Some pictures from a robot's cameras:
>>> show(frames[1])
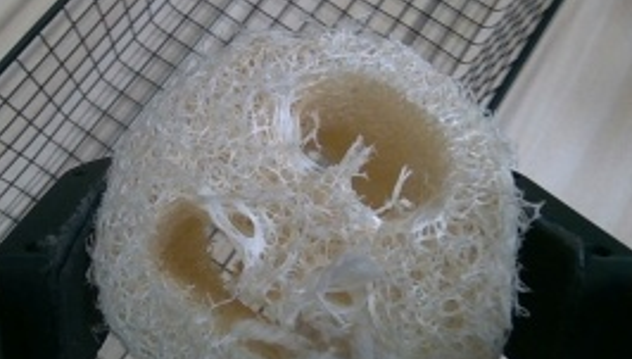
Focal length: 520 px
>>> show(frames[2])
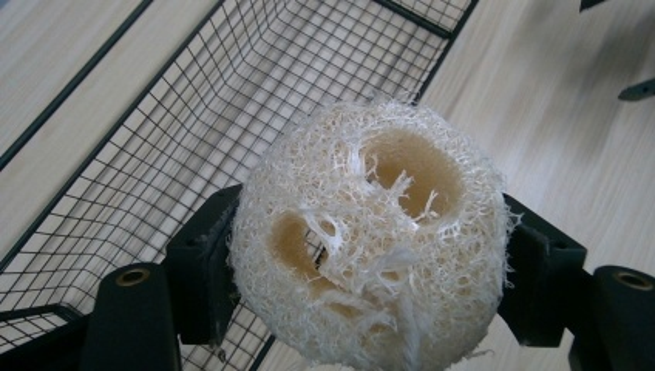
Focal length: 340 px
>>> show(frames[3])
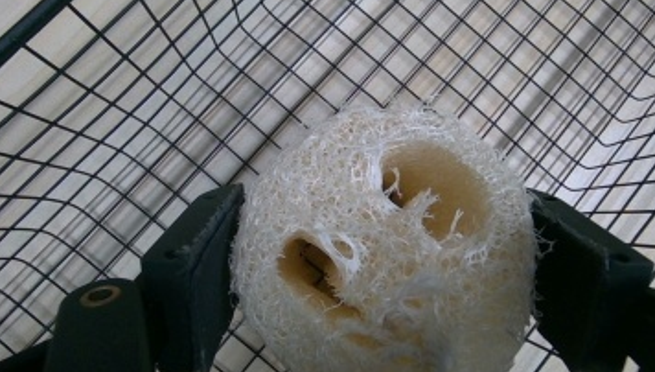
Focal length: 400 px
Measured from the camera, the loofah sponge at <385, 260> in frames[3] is 7.1 centimeters away.
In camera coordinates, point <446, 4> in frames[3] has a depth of 17.0 centimeters.
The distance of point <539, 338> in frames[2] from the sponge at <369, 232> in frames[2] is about 4.5 centimeters.
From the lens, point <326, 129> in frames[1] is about 8.3 centimeters away.
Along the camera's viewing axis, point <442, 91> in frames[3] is 16.6 centimeters out.
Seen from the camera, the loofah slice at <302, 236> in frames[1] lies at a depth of 6.9 centimeters.
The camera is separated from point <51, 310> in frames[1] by 6.5 centimeters.
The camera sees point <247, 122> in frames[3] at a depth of 15.9 centimeters.
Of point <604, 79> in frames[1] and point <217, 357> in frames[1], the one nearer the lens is point <217, 357> in frames[1].
